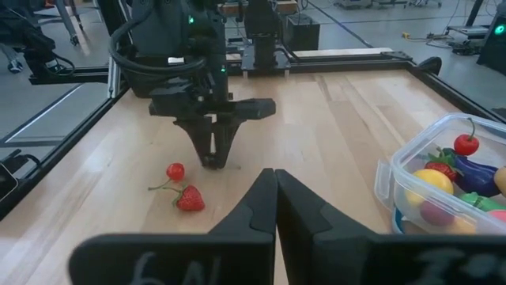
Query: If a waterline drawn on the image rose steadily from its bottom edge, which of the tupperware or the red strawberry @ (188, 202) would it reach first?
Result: the red strawberry
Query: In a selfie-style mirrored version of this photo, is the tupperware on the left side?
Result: yes
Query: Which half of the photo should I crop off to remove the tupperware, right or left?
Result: right
